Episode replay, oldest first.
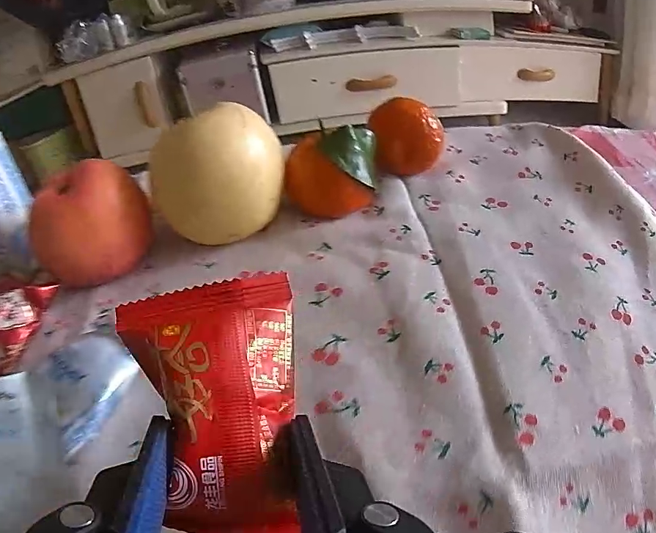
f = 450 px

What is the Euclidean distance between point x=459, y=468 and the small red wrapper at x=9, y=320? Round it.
It comes to 23 cm.
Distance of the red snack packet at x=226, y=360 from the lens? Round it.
About 10 cm.
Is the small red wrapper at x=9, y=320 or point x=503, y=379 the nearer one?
Point x=503, y=379, it seems.
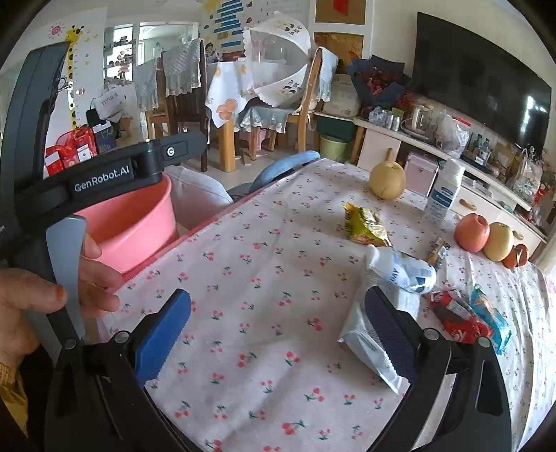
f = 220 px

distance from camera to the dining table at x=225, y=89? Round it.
Looks like 111 cm.
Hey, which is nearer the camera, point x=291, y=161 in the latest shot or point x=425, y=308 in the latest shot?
Point x=425, y=308 in the latest shot is closer.
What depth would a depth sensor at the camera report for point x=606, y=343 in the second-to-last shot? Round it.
Depth: 18 cm.
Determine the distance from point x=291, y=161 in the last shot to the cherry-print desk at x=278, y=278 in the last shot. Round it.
My estimate is 31 cm.
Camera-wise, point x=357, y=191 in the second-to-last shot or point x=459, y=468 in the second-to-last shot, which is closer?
Point x=459, y=468 in the second-to-last shot is nearer the lens.
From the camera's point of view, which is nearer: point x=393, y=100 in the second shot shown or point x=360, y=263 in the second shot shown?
The nearer one is point x=360, y=263 in the second shot shown.
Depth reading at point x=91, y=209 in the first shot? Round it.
22 cm, roughly.
